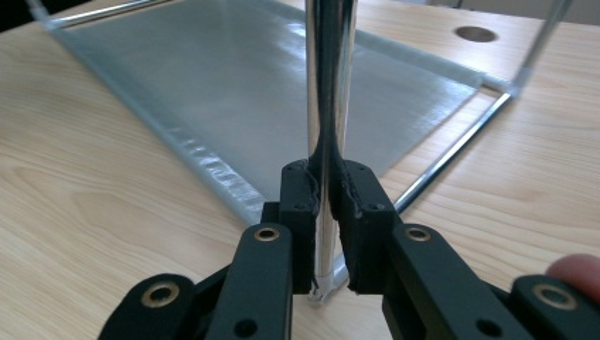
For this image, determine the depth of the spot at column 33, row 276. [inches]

That's 6.3in.

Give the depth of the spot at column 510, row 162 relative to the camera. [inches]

The camera is 8.6in from the spot at column 510, row 162.

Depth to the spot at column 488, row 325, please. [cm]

Roughly 4.8cm.

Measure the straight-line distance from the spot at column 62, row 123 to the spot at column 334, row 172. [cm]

26.8cm

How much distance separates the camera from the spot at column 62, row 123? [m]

It's about 0.255m away.

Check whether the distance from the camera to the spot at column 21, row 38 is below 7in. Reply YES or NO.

NO

